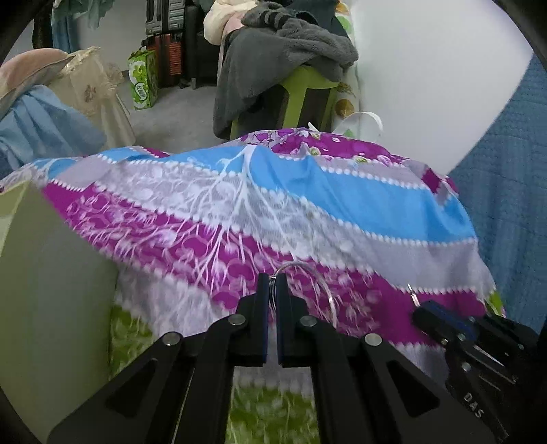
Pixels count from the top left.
**depth from camera for the surface at (184,263)
(in millimeters) Reply in plain English.**
Approximately 144 mm.

**what depth is the surface at (357,265) at
(in millimeters) Reply in plain English.**
Depth: 170 mm.

**What's the range from the camera to the surface at (193,93) (millimeters)? Reply in plain English.**
About 1087 mm.

**what is distance of the surface at (268,65) to the camera
(in millimeters) Reply in plain English.**
Estimated at 385 mm.

**Based on this photo, what's the distance between the surface at (166,273) and the surface at (357,265) (millimeters)? Reply in plain English.**
Around 153 mm.

**Which is more close to camera, the surface at (166,273) or the surface at (255,238)? Reply in plain English.**
It looks like the surface at (166,273) is nearer.

**How much distance lies between the surface at (268,65) and the surface at (193,93), point to point (millimeters)? Reply in plain English.**
Roughly 979 mm.

